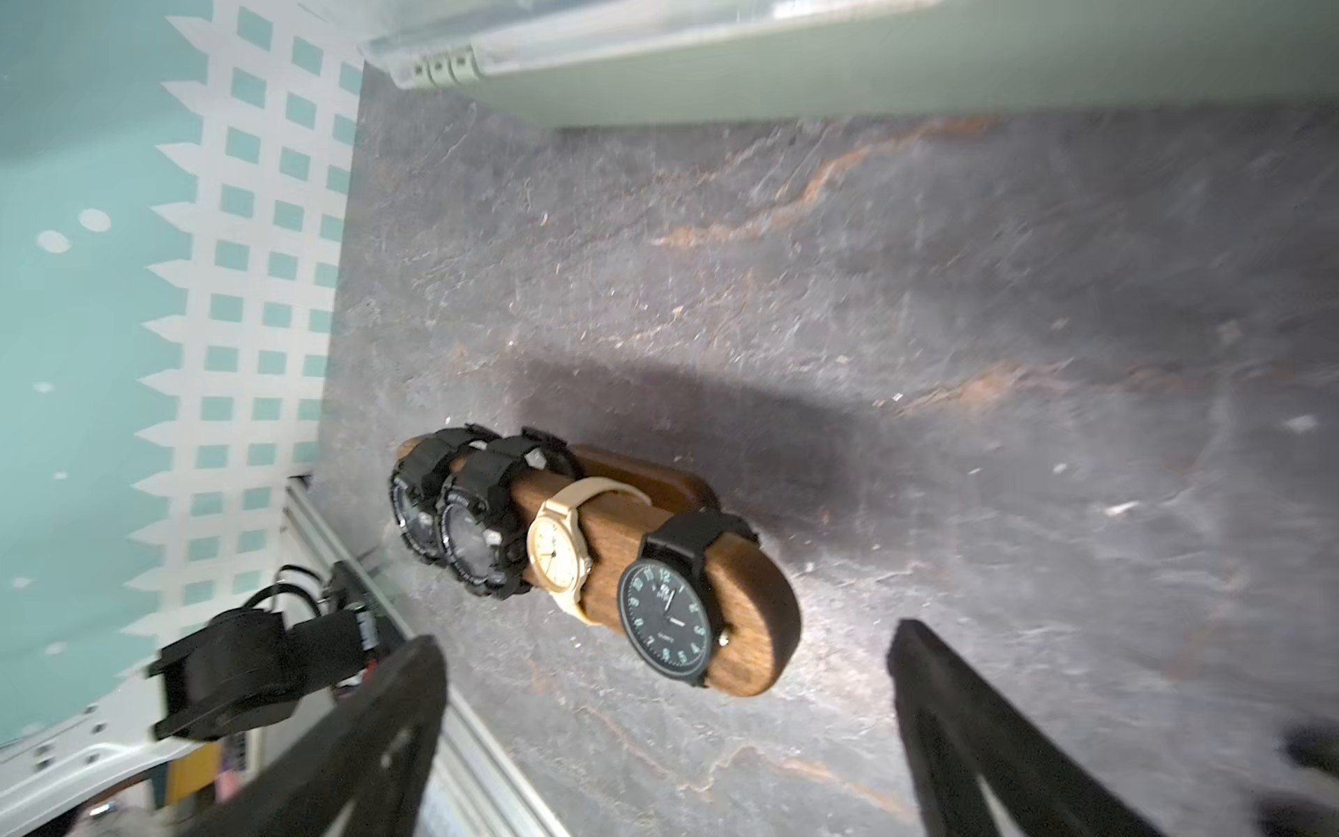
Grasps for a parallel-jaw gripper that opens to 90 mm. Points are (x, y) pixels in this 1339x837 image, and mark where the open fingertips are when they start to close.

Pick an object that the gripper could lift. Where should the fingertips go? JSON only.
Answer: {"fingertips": [[674, 488], [789, 715]]}

